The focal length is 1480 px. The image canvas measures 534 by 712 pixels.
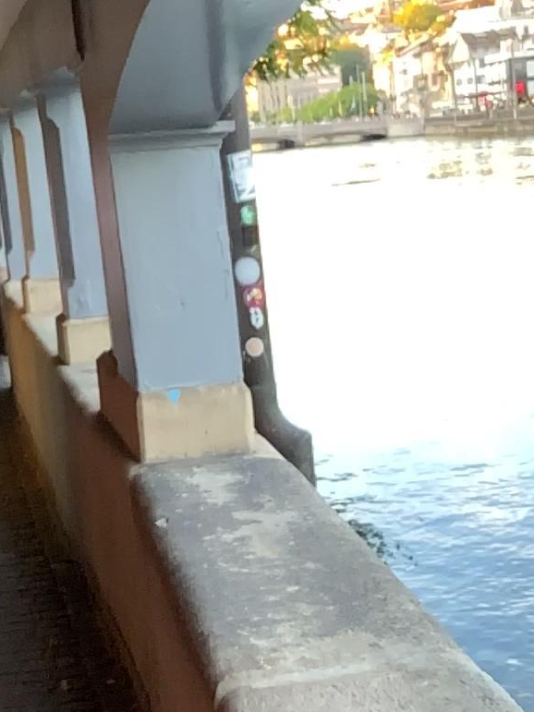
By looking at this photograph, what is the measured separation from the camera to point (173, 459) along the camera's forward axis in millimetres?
3816

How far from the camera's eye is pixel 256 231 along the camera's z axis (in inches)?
164

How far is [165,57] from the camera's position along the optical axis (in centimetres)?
292

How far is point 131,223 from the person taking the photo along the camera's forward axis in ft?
12.6

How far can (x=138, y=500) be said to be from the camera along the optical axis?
3.47 meters

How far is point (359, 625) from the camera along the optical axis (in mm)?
2551

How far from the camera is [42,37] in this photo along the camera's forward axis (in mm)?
4301

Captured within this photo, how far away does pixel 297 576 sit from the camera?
284 cm
